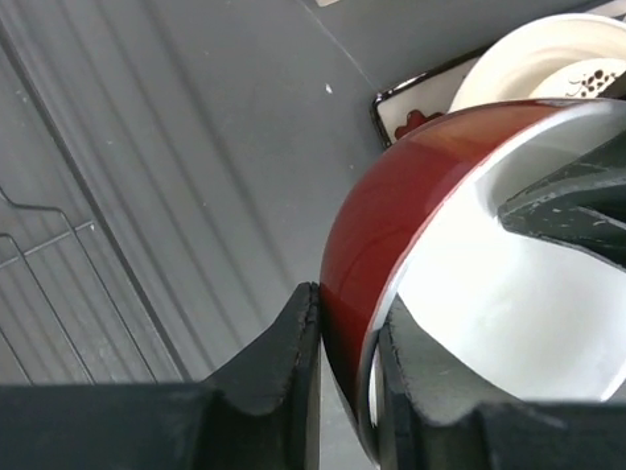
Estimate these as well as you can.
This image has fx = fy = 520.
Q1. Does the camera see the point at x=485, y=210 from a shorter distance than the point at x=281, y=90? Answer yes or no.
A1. yes

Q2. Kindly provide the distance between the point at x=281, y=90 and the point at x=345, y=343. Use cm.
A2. That's roughly 24.4 centimeters.

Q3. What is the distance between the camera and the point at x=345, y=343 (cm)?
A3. Close to 11.4 centimeters.

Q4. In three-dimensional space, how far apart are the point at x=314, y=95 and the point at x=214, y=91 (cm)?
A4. Close to 6.3 centimeters.

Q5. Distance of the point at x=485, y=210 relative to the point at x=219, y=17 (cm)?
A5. ~22.9 centimeters

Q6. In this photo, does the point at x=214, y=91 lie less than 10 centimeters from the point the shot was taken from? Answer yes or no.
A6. no

